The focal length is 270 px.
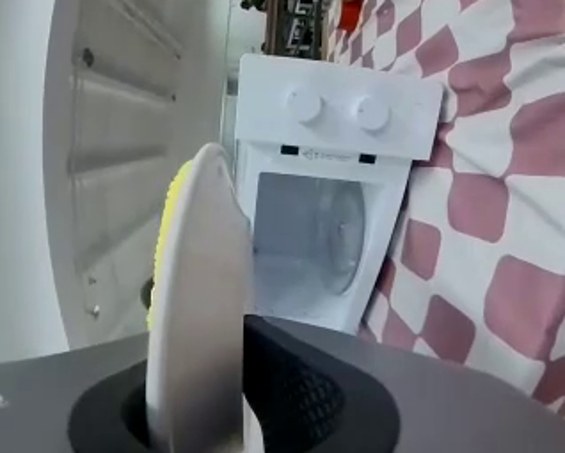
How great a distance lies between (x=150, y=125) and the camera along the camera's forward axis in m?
4.002

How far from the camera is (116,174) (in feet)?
11.286

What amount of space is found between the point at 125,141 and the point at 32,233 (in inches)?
110.46

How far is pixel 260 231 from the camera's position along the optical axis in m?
0.667

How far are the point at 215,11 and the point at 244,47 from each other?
0.965 m

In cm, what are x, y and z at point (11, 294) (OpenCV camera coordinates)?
(-186.0, 56.7, 133.5)

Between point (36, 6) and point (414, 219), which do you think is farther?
point (36, 6)

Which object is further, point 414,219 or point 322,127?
point 414,219

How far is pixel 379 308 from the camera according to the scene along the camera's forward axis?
461 millimetres

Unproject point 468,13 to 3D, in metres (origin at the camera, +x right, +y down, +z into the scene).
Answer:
(0.229, -0.234, 0.228)

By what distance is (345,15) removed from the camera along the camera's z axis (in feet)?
1.824

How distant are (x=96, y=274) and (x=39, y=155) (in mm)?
2698

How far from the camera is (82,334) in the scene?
1.645 metres

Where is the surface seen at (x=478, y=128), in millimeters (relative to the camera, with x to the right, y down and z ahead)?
(212, -95, 247)

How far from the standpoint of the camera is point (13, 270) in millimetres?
1277

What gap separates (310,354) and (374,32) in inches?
24.90

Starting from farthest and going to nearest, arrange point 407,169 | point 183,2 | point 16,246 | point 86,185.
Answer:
point 183,2 → point 86,185 → point 16,246 → point 407,169

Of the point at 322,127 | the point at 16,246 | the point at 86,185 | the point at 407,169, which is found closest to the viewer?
the point at 322,127

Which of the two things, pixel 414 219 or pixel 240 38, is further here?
pixel 240 38

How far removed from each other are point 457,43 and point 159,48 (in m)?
4.960

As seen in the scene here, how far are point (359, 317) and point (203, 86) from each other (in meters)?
5.197

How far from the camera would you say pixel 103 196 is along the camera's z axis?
326.0 cm

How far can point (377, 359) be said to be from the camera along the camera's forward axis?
81mm
